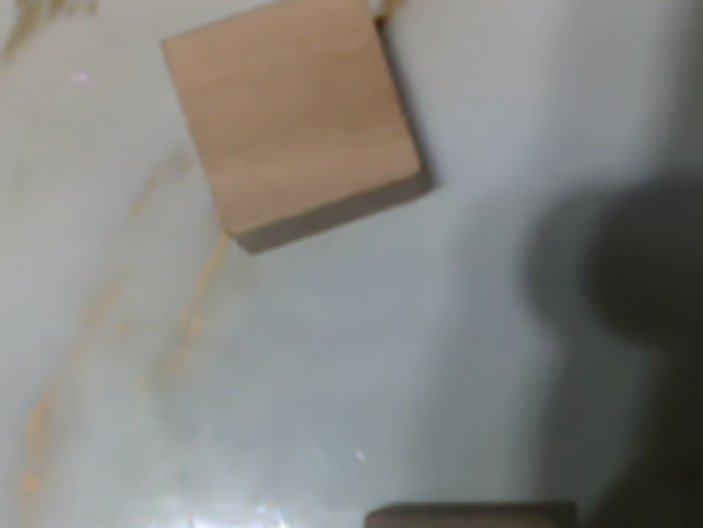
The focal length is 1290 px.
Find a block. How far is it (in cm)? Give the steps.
Position in the image: (294, 107)
Endpoints: (199, 149), (395, 84)
Apparent span = sqrt((395 - 199)**2 + (149 - 84)**2) = 206 px
Physical span ~ 2.9 cm
Depth = focal length * physical span / apparent span = 1290 * 2.9 / 206 = 18.2 cm
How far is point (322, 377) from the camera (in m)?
0.216
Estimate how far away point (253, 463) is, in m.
0.216
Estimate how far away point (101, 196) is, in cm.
21.4
